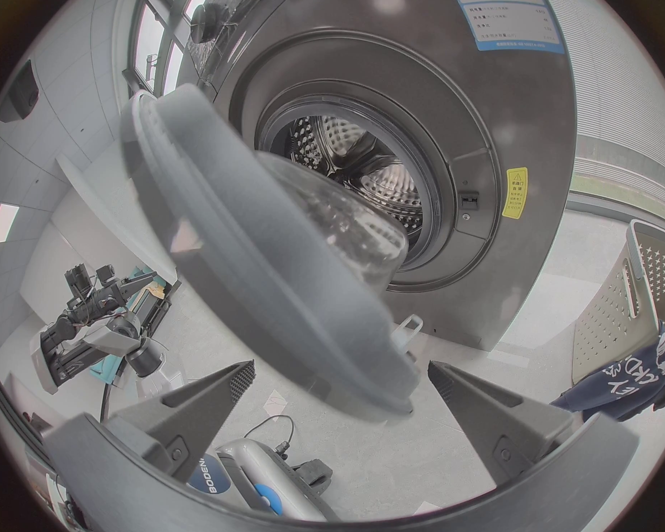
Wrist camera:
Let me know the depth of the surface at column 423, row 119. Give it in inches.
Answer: Roughly 5.1 inches.
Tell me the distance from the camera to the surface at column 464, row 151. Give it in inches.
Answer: Roughly 5.1 inches.
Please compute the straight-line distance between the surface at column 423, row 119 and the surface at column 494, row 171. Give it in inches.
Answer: Roughly 3.1 inches.
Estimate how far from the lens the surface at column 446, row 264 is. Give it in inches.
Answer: Roughly 10.1 inches.
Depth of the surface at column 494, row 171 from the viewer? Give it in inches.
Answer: Roughly 4.8 inches.
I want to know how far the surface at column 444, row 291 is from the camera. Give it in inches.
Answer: Roughly 11.9 inches.
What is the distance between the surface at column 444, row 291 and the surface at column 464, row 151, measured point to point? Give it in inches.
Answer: Roughly 9.5 inches.
